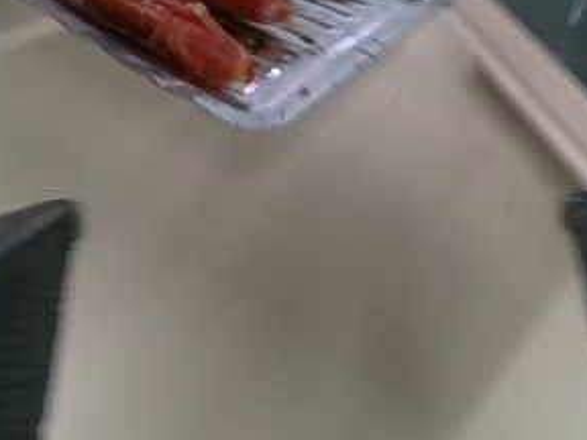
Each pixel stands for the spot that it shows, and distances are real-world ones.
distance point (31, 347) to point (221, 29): 18.1 cm
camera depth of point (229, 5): 26.1 cm
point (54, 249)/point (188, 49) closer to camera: point (54, 249)
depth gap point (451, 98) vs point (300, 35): 13.3 cm
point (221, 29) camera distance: 24.8 cm
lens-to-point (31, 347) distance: 8.3 cm
